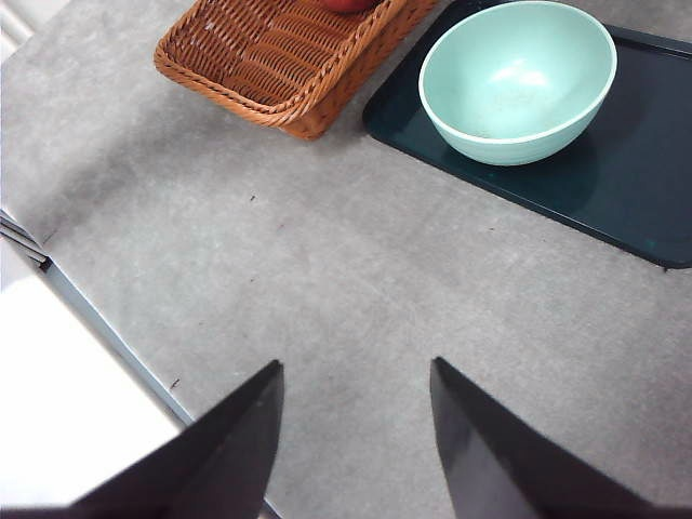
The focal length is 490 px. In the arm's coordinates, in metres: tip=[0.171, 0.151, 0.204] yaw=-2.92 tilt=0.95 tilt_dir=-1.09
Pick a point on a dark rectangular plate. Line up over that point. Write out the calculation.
Dark rectangular plate: at (619, 184)
Where the gripper would land: (463, 472)
Gap right in the picture: about 0.118 m
Gap up in the picture: about 0.166 m
Picture right, in the arm's axes = (cos(yaw), sin(yaw)) = (cos(-2.92), sin(-2.92)) = (-0.976, -0.220)
Picture up, in the arm's axes = (-sin(yaw), cos(yaw)) = (0.220, -0.976)
Move = gap right * picture right + gap up * picture up = 0.118 * (-0.976, -0.220) + 0.166 * (0.220, -0.976) = (-0.079, -0.188) m
New position = tip + move = (0.171, 0.151) + (-0.079, -0.188) = (0.092, -0.037) m
Length of the move = sqrt((-0.079)^2 + (-0.188)^2) = 0.204 m
Lined up already (within 0.02 m)? 0.204 >= 0.02, so no
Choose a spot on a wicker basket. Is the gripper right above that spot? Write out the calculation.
Wicker basket: at (279, 62)
Where the gripper would land: (463, 472)
Gap right in the picture: about -0.128 m
Gap up in the picture: about 0.355 m
Picture right, in the arm's axes = (cos(yaw), sin(yaw)) = (cos(-2.92), sin(-2.92)) = (-0.976, -0.220)
Picture up, in the arm's axes = (-sin(yaw), cos(yaw)) = (0.220, -0.976)
Move = gap right * picture right + gap up * picture up = -0.128 * (-0.976, -0.220) + 0.355 * (0.220, -0.976) = (0.203, -0.318) m
New position = tip + move = (0.171, 0.151) + (0.203, -0.318) = (0.374, -0.167) m
Length of the move = sqrt(0.203^2 + (-0.318)^2) = 0.377 m
Lined up (within 0.02 m)? 0.377 >= 0.02, so no
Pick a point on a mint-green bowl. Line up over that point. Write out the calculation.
Mint-green bowl: at (517, 78)
Where the gripper would land: (463, 472)
Gap right in the picture: about 0.071 m
Gap up in the picture: about 0.266 m
Picture right, in the arm's axes = (cos(yaw), sin(yaw)) = (cos(-2.92), sin(-2.92)) = (-0.976, -0.220)
Picture up, in the arm's axes = (-sin(yaw), cos(yaw)) = (0.220, -0.976)
Move = gap right * picture right + gap up * picture up = 0.071 * (-0.976, -0.220) + 0.266 * (0.220, -0.976) = (-0.011, -0.275) m
New position = tip + move = (0.171, 0.151) + (-0.011, -0.275) = (0.160, -0.124) m
Length of the move = sqrt((-0.011)^2 + (-0.275)^2) = 0.275 m
Lined up already (within 0.02 m)? 0.275 >= 0.02, so no
